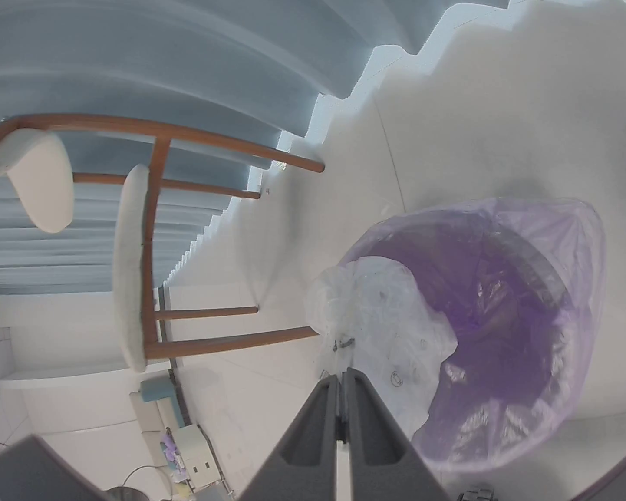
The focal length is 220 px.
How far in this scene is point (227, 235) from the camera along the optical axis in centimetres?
107.3

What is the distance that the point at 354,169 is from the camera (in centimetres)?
51.3

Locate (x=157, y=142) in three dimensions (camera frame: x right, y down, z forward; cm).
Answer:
(-28.8, -19.7, 35.3)

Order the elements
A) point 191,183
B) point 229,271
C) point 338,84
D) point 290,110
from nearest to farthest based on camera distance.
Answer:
1. point 338,84
2. point 290,110
3. point 191,183
4. point 229,271

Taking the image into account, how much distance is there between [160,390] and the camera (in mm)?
2385

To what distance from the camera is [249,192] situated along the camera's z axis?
82.5 cm

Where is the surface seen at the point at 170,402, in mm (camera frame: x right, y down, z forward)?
(-1942, 1936, 2360)

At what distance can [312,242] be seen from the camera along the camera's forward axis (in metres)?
0.62

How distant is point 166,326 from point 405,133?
3.67 metres

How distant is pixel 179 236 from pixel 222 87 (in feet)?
3.75

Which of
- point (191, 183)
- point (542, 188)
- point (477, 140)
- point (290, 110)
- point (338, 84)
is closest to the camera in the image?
point (542, 188)

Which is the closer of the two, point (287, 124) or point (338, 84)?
point (338, 84)

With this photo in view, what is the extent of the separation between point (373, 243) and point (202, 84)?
0.51m

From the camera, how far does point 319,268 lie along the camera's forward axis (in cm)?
59.2

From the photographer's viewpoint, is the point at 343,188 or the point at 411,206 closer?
the point at 411,206

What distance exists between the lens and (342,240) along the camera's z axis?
53.4 cm

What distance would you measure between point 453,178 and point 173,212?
3.675ft

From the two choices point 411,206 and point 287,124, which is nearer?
point 411,206

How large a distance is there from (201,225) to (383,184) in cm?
109.9

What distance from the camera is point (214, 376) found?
4.407 ft

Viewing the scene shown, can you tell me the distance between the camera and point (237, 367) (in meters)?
1.04

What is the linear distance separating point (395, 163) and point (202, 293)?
1399mm

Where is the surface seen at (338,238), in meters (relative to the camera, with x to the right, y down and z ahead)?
(0.062, -0.029, 0.544)
